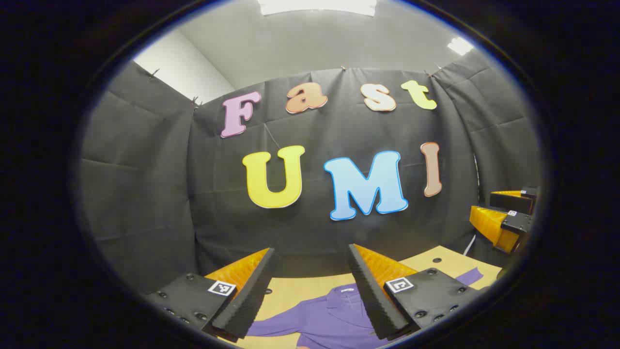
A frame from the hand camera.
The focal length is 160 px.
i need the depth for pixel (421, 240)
About 0.638 m.
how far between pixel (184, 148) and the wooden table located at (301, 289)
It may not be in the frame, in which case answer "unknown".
About 1.304 m.
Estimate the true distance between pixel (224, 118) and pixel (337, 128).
About 0.770 m.
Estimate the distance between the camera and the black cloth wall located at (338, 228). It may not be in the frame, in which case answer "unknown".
About 0.704 m.
